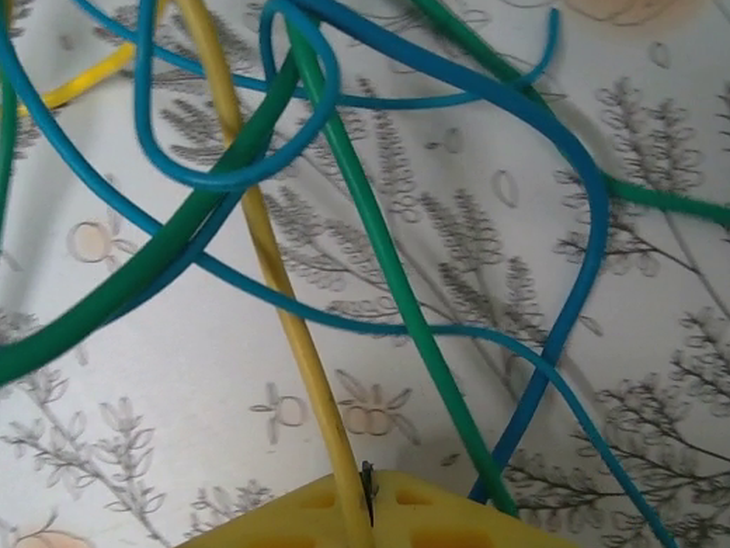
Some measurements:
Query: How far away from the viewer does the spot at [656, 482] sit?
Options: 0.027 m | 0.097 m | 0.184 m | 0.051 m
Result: 0.097 m
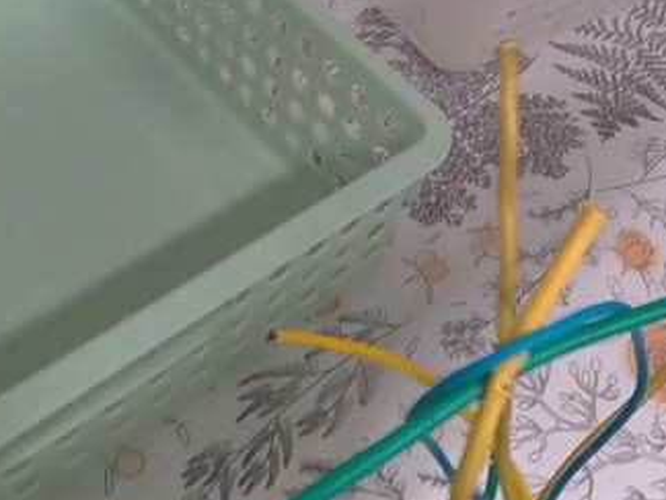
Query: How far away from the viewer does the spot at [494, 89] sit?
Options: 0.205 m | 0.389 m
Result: 0.389 m
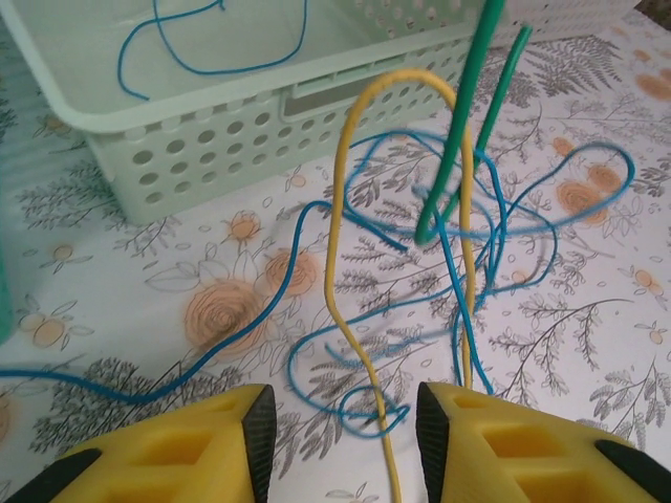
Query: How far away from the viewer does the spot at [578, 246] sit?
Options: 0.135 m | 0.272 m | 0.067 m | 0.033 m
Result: 0.272 m
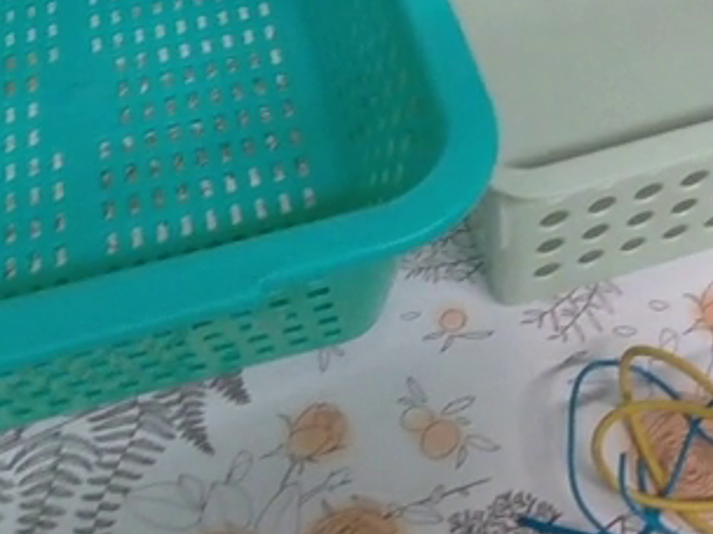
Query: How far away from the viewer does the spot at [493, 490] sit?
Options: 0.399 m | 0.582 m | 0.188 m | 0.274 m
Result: 0.274 m
